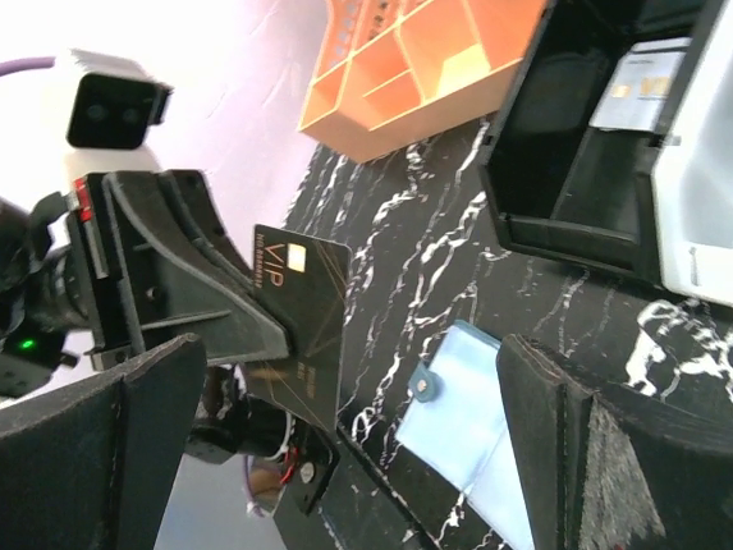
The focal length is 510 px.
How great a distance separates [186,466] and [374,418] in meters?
0.450

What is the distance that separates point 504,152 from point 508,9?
0.157 meters

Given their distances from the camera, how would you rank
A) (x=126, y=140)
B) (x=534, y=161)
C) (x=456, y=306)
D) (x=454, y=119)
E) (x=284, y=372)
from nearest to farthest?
(x=284, y=372)
(x=126, y=140)
(x=534, y=161)
(x=456, y=306)
(x=454, y=119)

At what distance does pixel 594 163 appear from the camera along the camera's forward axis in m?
0.345

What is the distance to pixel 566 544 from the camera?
0.098m

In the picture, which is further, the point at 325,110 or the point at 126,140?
the point at 325,110

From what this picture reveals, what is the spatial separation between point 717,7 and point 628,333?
0.169 metres

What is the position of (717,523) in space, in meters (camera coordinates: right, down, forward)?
(0.042, 0.030, 0.059)

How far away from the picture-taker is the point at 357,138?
0.564 meters

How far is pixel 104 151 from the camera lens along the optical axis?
10.31 inches

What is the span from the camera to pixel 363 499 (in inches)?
16.72

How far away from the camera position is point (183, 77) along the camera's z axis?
0.670 meters

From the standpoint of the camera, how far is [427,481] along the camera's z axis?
0.373m

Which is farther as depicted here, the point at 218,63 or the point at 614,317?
the point at 218,63

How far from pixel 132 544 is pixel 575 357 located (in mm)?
276

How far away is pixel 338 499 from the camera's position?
45.3 cm

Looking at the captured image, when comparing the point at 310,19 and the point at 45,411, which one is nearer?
the point at 45,411

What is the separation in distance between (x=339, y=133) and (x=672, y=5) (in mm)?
335

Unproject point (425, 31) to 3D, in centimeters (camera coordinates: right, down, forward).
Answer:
(5.4, -22.1, 45.8)

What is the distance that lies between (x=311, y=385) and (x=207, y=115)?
1.899 ft

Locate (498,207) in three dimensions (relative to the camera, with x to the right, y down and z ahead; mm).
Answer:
(87, -44, 332)

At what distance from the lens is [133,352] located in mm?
250

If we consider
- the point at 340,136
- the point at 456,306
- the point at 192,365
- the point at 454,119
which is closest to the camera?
the point at 192,365
